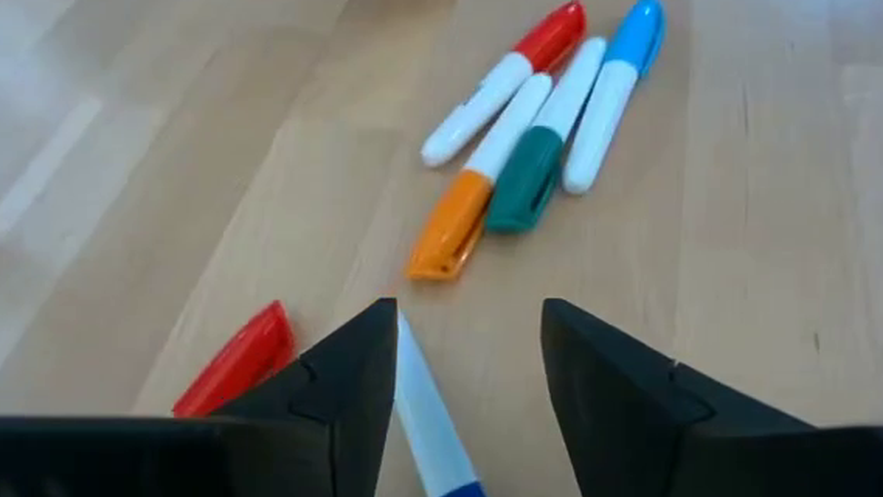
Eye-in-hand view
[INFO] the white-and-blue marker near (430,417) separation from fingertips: 0.03 m
